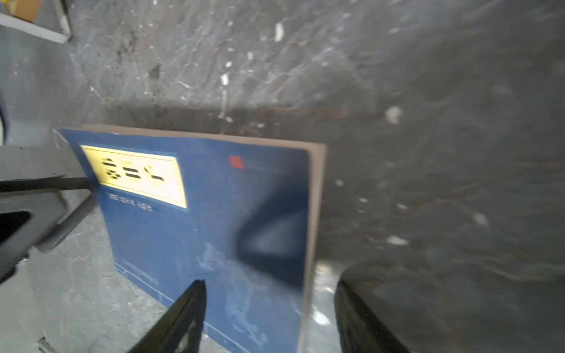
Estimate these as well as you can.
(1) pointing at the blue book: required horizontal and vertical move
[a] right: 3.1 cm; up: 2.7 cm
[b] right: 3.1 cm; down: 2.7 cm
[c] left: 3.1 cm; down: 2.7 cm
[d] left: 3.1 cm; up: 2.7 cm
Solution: [d] left: 3.1 cm; up: 2.7 cm
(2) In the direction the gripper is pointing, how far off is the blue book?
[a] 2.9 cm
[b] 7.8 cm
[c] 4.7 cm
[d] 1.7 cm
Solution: [a] 2.9 cm
